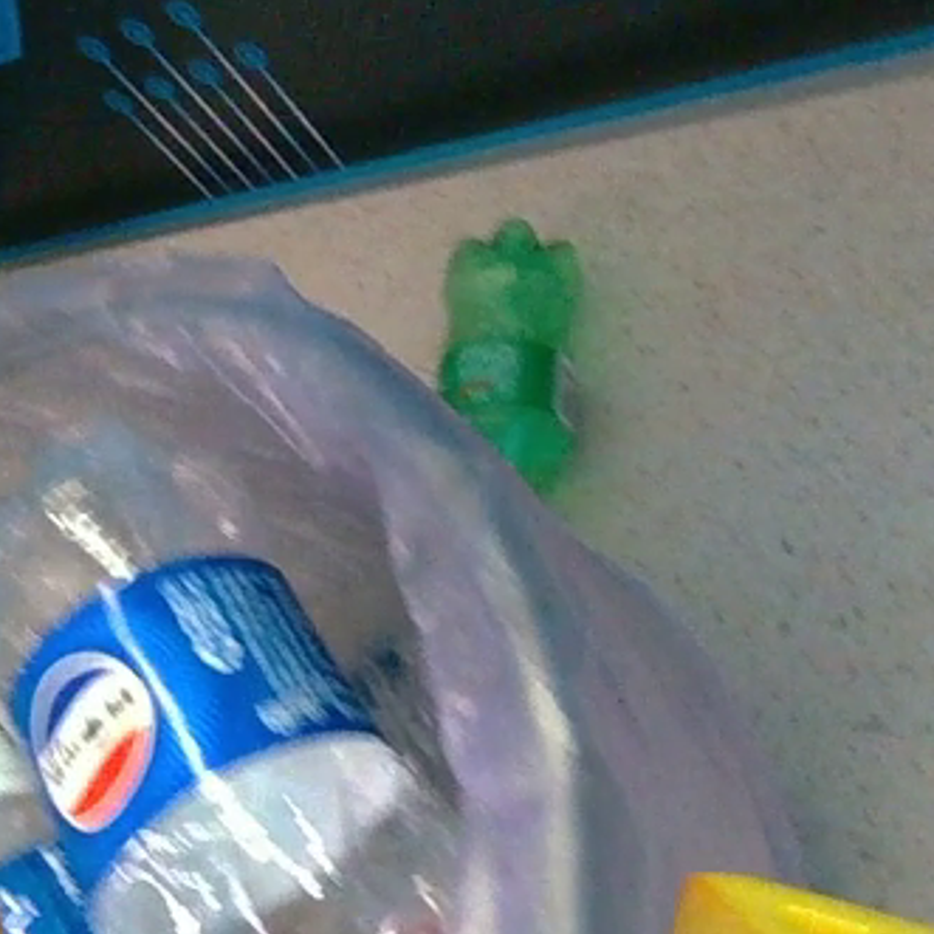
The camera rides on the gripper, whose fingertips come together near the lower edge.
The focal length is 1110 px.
**Question:** How far must I translate sideways so my jaws align with the blue label located at (196, 667)? Use centimeters.
**Answer:** From here, 2.1 centimetres left.

**Question:** Where does the green bottle sit laterally compared with the fingertips? Use centimeters.
**Answer:** Should be 8.1 centimetres right.

**Question:** In the approach direction, what's the distance between the fingertips and the blue label located at (196, 667)? Use centimeters.
**Answer:** Estimated 7.8 centimetres.

**Question:** Could you estimate how far the green bottle is from the camera? Use centimeters.
**Answer:** The depth is 47.9 centimetres.

